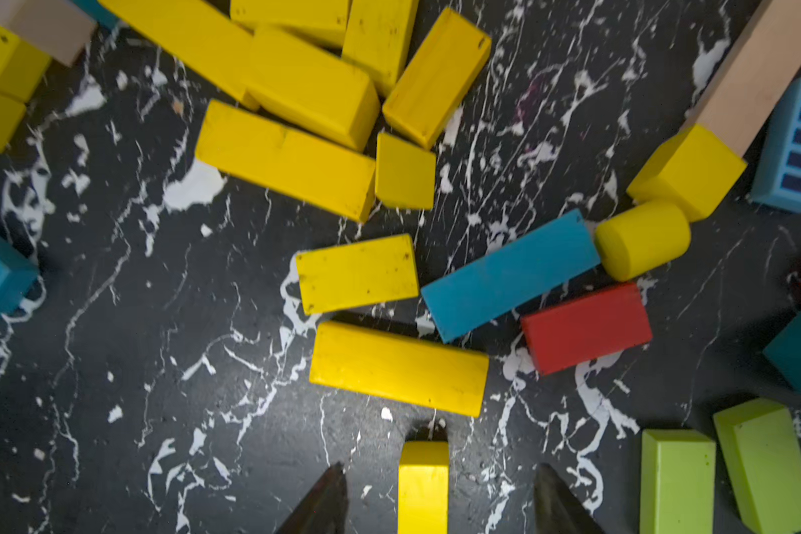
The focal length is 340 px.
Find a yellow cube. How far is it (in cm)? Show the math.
Location: (421, 487)
Edges: (397, 506), (447, 507)
Size in pixels = sqrt((447 - 397)**2 + (507 - 506)**2) = 50 px
True size ~ 2.4 cm
Depth = focal length * true size / size in pixels = 340 * 2.4 / 50 = 16.3 cm
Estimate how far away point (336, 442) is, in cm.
19.0
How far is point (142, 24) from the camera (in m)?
0.17
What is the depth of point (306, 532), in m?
0.06
